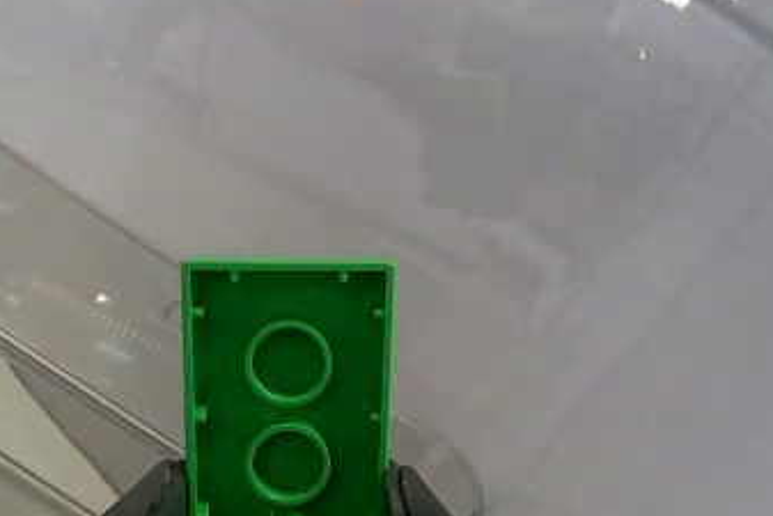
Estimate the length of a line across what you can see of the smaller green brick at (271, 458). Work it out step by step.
Actual span ≈ 3.1 cm
Edge pixels: (189, 458), (386, 458)
Span in pixels = 386 - 189 = 197 px
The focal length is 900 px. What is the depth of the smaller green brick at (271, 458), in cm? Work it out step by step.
Depth = focal length · actual span / span in pixels = 900 · 3.1 / 197 = 14.2 cm
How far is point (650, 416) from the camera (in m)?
0.30
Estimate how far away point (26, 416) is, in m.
0.34
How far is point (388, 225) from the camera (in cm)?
28.4
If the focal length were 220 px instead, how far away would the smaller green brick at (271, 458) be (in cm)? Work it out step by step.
Depth = focal length · actual span / span in pixels = 220 · 3.1 / 197 = 3.5 cm
